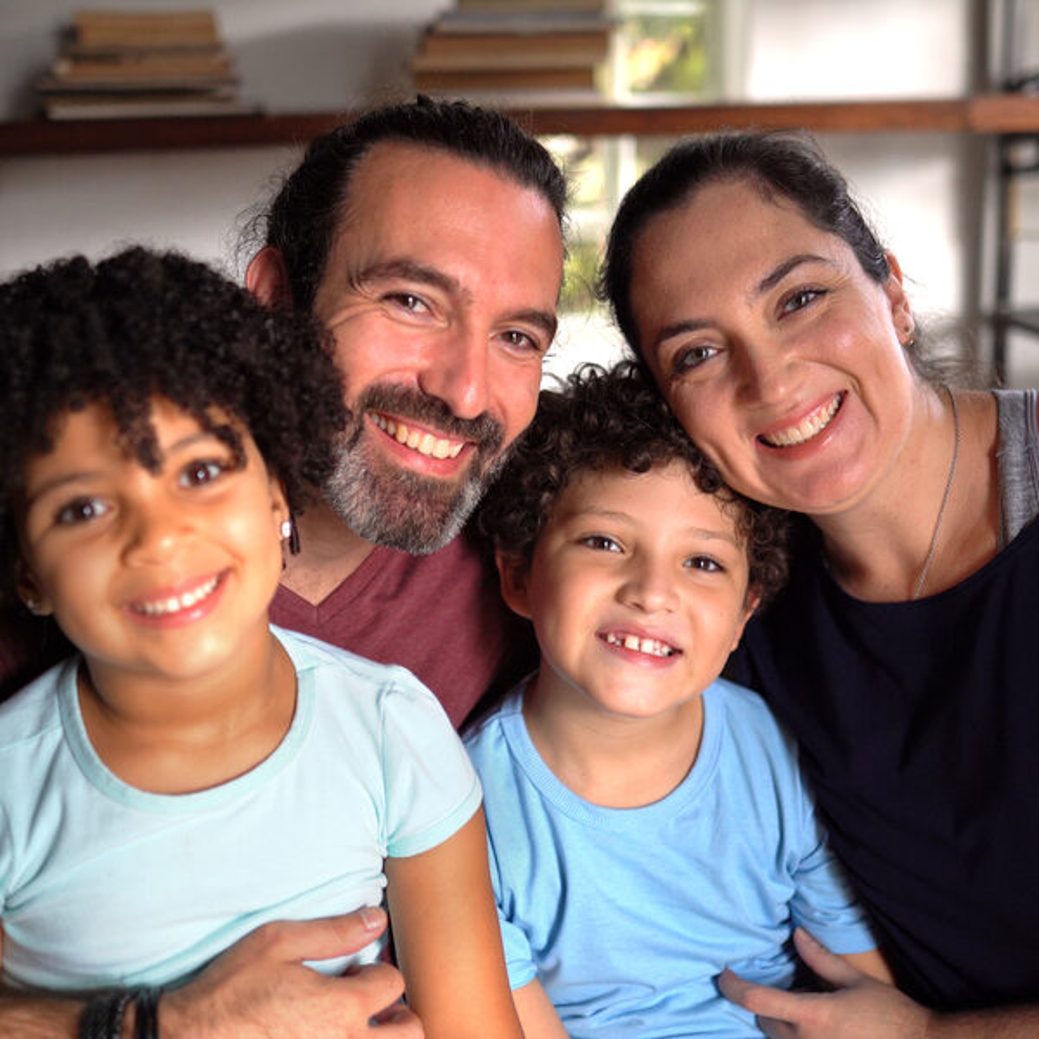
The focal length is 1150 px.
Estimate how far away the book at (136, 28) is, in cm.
292.2
